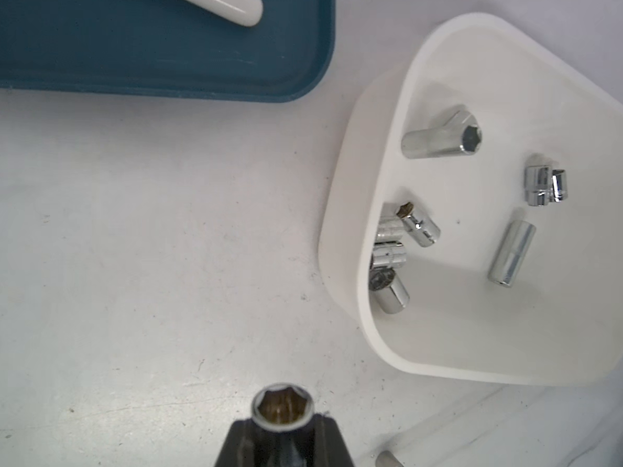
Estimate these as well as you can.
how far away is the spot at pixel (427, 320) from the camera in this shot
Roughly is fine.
27 cm
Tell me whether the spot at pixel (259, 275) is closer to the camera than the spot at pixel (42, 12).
no
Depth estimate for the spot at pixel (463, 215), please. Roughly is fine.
27 cm
